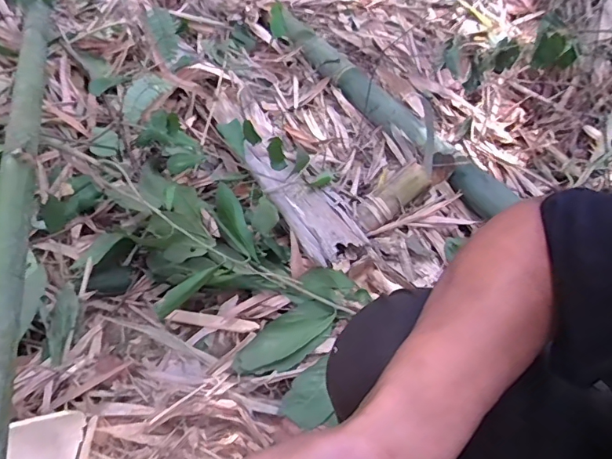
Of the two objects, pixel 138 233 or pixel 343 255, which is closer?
pixel 343 255

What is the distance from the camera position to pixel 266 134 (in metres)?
1.025

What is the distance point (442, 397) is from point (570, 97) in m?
1.027

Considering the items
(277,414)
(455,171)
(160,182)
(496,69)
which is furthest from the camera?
(496,69)

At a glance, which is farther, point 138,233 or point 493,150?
point 493,150

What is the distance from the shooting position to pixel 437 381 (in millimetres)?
267

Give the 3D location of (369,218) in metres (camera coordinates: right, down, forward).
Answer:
(0.119, -0.021, 0.859)

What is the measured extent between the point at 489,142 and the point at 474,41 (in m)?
0.339

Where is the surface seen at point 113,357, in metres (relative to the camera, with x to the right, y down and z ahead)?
(-0.311, 0.207, 0.752)

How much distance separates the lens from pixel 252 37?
49.45 inches

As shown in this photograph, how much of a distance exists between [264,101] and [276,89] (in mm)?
61

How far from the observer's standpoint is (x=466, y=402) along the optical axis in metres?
0.268

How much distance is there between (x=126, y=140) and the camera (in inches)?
39.83

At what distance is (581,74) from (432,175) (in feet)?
1.444

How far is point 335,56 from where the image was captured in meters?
1.139

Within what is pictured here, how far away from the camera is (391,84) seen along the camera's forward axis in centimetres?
117.9

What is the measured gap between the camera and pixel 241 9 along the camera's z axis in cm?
128.2

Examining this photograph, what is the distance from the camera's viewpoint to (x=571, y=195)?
32.5cm

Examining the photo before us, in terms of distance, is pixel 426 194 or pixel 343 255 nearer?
pixel 343 255

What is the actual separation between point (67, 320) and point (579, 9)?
1403mm

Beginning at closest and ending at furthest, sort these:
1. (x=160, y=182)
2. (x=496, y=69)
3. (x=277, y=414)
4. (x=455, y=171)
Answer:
(x=277, y=414), (x=455, y=171), (x=160, y=182), (x=496, y=69)

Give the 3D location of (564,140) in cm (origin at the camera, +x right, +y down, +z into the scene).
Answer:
(56.7, -19.6, 101.1)

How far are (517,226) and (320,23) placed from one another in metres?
1.172
